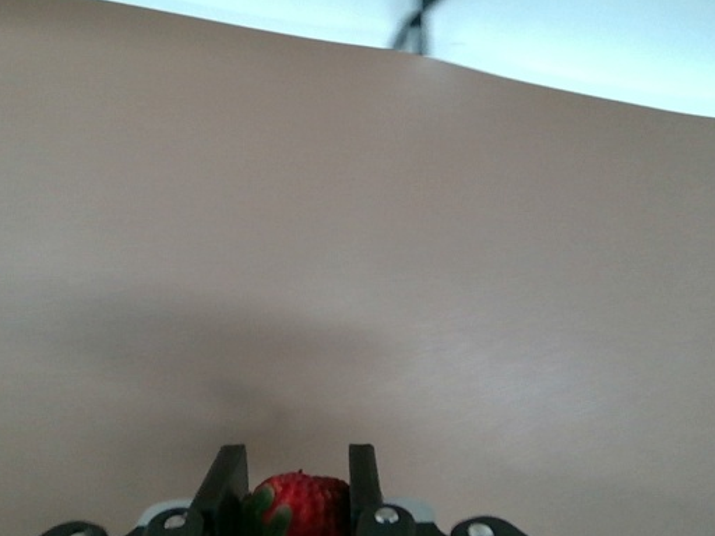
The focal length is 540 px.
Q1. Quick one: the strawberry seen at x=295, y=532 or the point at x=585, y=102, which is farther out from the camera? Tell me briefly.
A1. The point at x=585, y=102, it's more distant.

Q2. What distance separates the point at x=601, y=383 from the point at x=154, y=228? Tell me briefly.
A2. That's roughly 25.7 cm.

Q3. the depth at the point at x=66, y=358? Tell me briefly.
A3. The depth is 29.0 cm.

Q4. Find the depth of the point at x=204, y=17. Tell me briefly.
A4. Roughly 33.0 cm.

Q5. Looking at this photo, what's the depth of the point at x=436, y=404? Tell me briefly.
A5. Depth: 28.6 cm.

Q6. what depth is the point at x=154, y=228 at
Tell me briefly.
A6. Approximately 30.1 cm.

